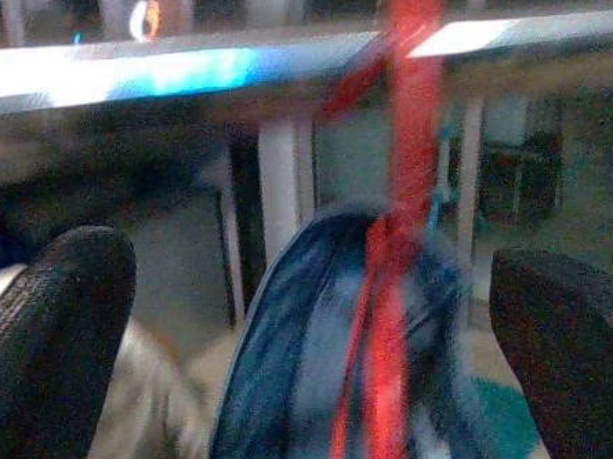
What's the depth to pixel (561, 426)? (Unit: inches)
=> 3.3 inches.
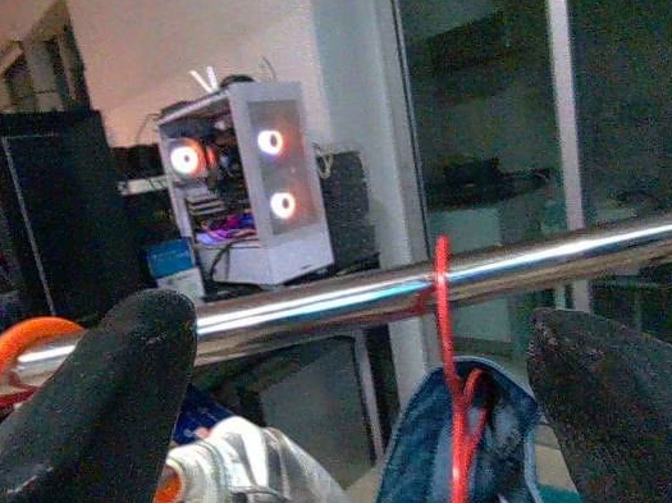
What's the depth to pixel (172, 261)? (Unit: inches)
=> 41.6 inches.
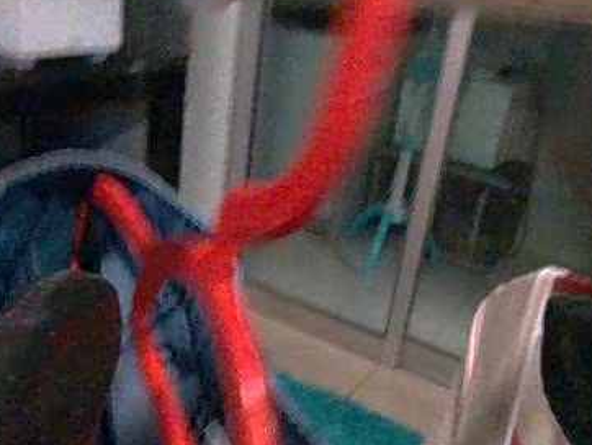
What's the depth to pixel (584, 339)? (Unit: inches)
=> 3.6 inches.
